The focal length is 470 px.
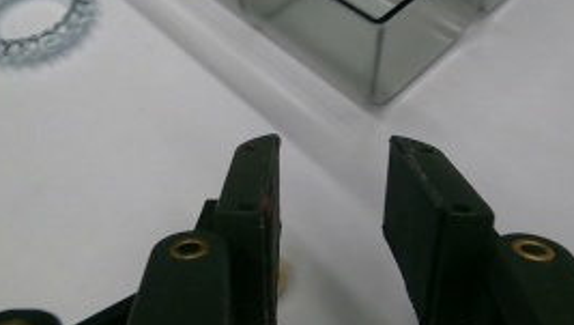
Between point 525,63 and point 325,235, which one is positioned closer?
point 325,235

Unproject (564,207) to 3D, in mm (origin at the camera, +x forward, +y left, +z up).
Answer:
(136, -82, -13)

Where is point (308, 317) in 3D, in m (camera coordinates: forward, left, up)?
(0.126, -0.006, -0.042)

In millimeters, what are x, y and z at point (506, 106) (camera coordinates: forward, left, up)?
(156, -74, 19)

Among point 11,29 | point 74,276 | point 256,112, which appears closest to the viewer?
point 74,276

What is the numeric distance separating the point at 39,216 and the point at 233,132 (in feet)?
0.217

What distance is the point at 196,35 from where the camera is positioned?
18.3 centimetres

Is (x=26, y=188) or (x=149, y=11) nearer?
(x=26, y=188)

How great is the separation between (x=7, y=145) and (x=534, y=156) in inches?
6.92

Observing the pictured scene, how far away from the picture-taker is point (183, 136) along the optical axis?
0.159 metres

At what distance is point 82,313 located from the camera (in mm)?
129

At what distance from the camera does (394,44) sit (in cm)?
12.9

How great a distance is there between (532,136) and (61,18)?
0.185 meters

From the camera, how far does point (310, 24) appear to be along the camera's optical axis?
144 mm

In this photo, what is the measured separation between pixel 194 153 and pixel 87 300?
5.4 centimetres

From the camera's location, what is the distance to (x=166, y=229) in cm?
14.2

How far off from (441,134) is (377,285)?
0.181 feet

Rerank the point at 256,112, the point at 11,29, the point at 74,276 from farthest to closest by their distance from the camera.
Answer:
1. the point at 11,29
2. the point at 256,112
3. the point at 74,276

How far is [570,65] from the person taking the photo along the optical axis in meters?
0.163

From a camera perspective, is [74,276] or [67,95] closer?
[74,276]

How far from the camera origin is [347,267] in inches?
5.19

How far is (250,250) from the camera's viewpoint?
7.2 centimetres

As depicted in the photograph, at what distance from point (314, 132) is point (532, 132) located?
2.78 inches
